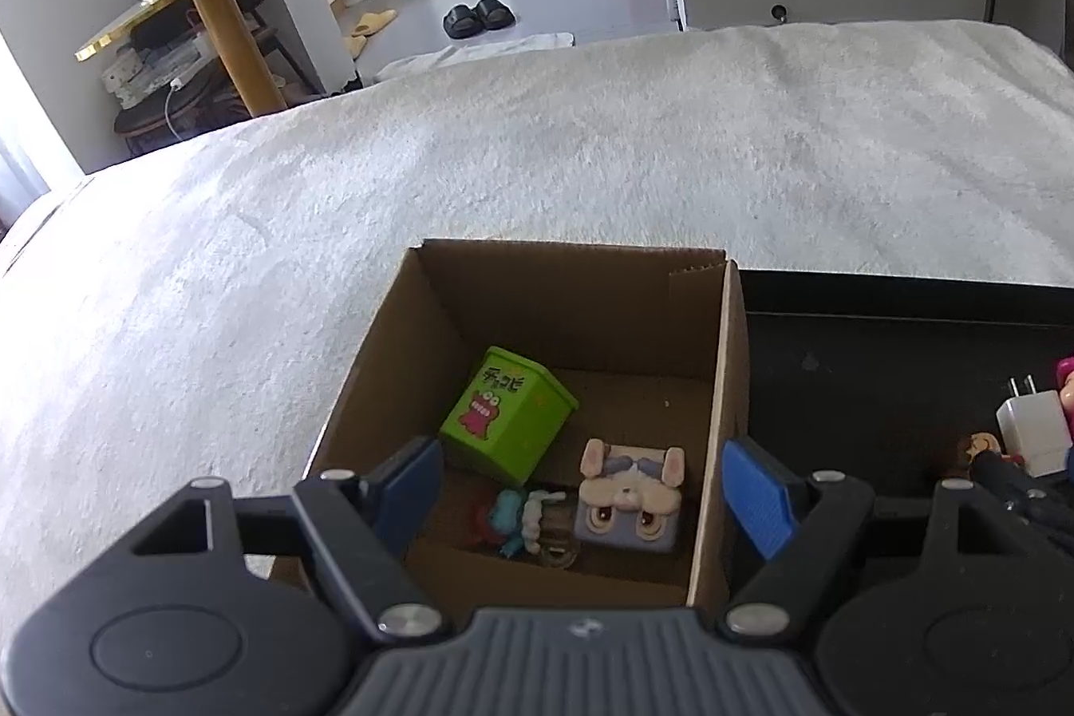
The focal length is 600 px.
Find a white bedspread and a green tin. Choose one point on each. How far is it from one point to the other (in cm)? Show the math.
White bedspread: at (673, 156), depth: about 47.4 cm
Green tin: at (509, 416), depth: about 25.5 cm
Offset in the image plane: about 20.0 cm
Depth offset = 47.4 - 25.5 = 21.9 cm
Total distance = sqrt(offset in the image plane^2 + depth offset^2) = sqrt(20.0^2 + 21.9^2) = 29.7 cm
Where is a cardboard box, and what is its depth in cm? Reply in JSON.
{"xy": [696, 396], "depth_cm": 30.0}
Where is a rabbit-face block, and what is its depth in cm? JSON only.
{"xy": [630, 496], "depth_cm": 23.2}
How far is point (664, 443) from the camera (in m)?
0.29
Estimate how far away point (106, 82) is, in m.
1.16
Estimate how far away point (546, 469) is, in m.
0.29
